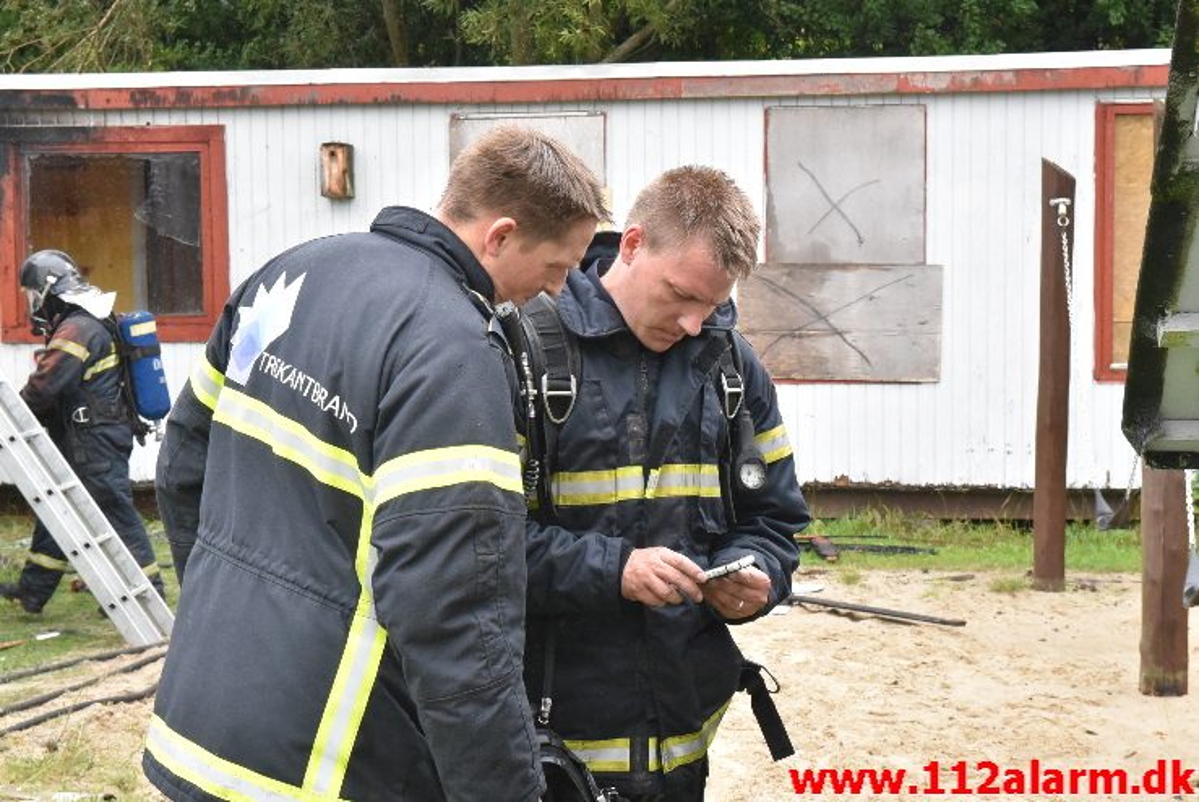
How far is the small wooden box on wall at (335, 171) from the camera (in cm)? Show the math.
Edge pixels: (336, 142), (337, 201)
Physical size ≈ 39.7 cm
Size in the image = √((337 − 336)² + (201 − 142)²) = 59 px
Focal length ≈ 1680 px
Distance = focal length × physical size / size in the image = 1680 × 39.7 / 59 = 1130.4 cm
